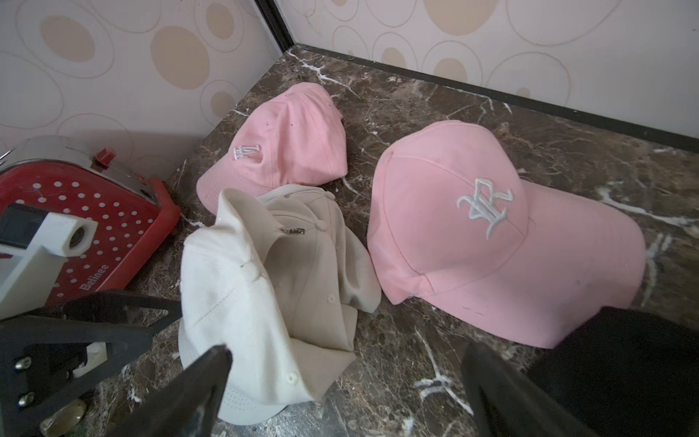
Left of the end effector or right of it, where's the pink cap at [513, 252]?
right
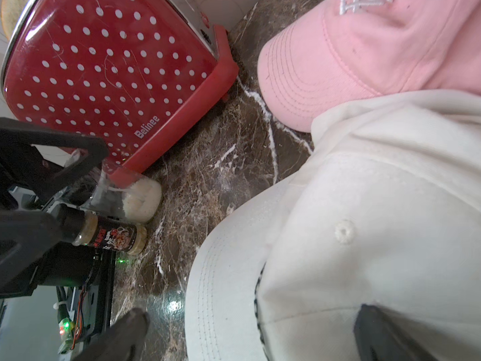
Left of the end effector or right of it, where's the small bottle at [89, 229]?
left
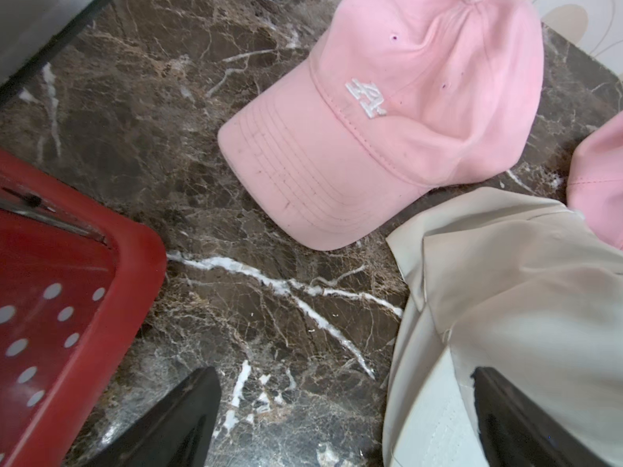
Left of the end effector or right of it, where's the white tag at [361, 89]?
right
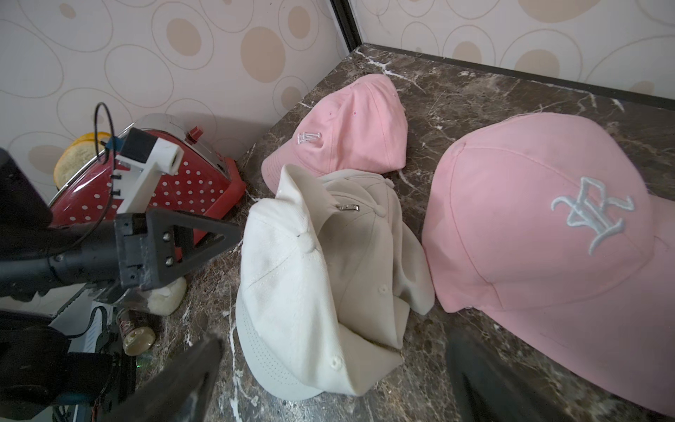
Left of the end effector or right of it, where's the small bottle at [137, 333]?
left
